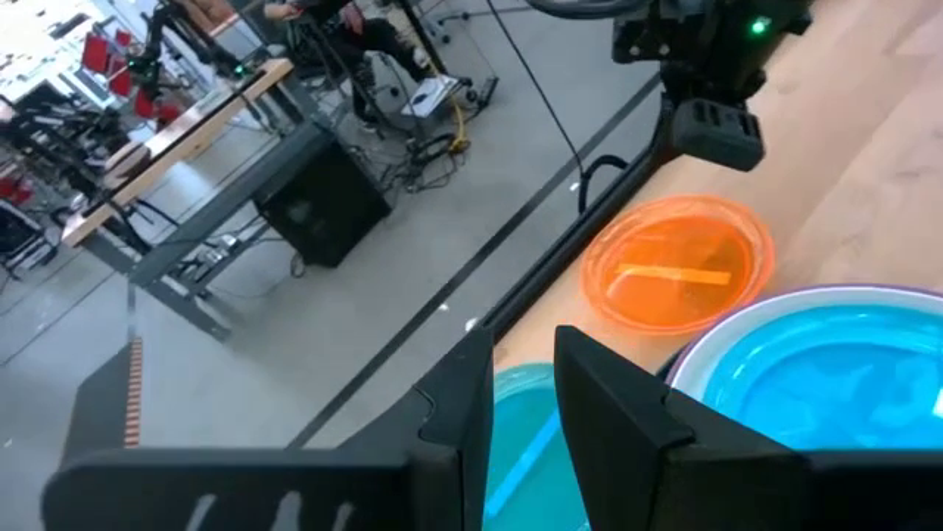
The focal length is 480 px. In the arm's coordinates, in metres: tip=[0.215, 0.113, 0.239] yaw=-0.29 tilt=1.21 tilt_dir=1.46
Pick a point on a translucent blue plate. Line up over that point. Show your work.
Translucent blue plate: pixel (833, 375)
Going straight down, the gripper lands: below the picture
Gap right in the picture ≈ 0.121 m
Gap up in the picture ≈ 0.092 m
Picture right, in the arm's axes = (cos(yaw), sin(yaw)) = (cos(-0.29), sin(-0.29)) = (0.958, -0.286)
Picture up, in the arm's axes = (-sin(yaw), cos(yaw)) = (0.286, 0.958)
Move = gap right × picture right + gap up × picture up = 0.121 × (0.958, -0.286) + 0.092 × (0.286, 0.958) = (0.142, 0.054) m
New position = tip + move = (0.215, 0.113) + (0.142, 0.054) = (0.357, 0.167) m
Length of the move = √(0.142² + 0.054²) = 0.152 m
Lined up to begin with (within 0.02 m)? 0.152 ≥ 0.02, so no
